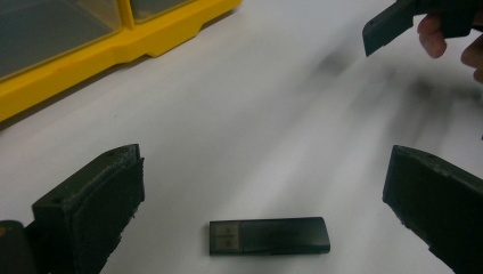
(1) What is the true length of the dark USB stick seen at (269,235), not its size in pixels?
Solution: 0.061 m.
